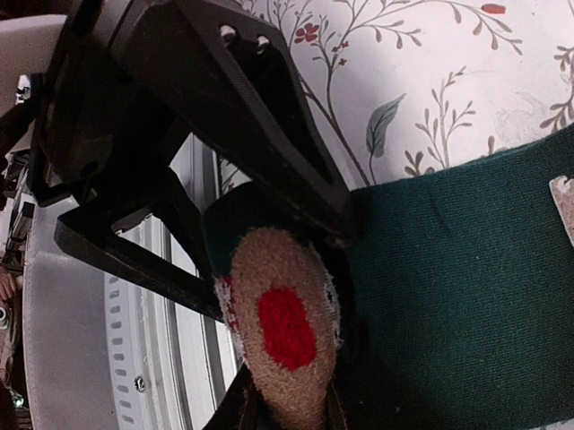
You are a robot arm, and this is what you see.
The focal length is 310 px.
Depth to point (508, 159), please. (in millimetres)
78 mm
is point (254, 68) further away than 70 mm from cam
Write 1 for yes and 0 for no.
1
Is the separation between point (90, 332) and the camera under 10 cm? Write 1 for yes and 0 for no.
0
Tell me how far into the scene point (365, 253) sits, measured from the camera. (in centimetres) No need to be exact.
10 cm
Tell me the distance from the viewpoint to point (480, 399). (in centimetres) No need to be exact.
7 cm
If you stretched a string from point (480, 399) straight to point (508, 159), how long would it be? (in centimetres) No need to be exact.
7 cm
